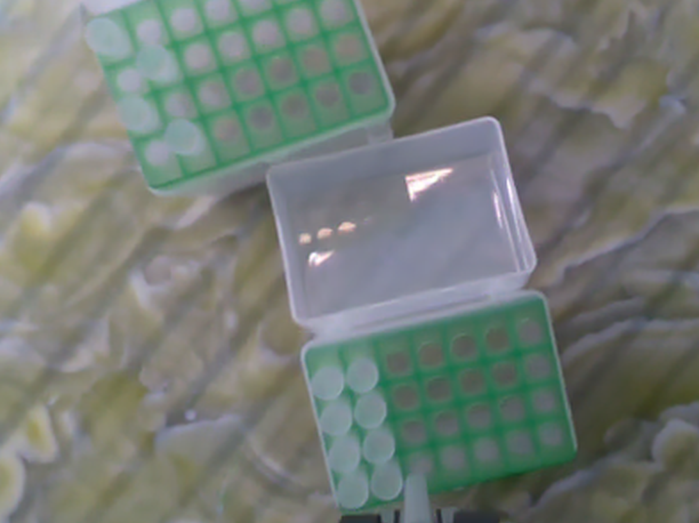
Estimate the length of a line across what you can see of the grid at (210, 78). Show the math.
Real span ≈ 12.0 cm
Endpoints: (119, 111), (366, 23)
Span in the image = √((366 − 119)² + (111 − 23)²) = 262 px
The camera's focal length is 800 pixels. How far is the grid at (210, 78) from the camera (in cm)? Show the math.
Depth = focal length × real span ÷ span in the image = 800 × 12.0 ÷ 262 = 36.6 cm
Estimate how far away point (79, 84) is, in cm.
50.3
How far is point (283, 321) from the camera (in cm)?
52.3
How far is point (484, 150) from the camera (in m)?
0.453
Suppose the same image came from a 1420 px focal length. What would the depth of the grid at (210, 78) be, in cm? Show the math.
Depth = focal length × real span ÷ span in the image = 1420 × 12.0 ÷ 262 = 65.0 cm
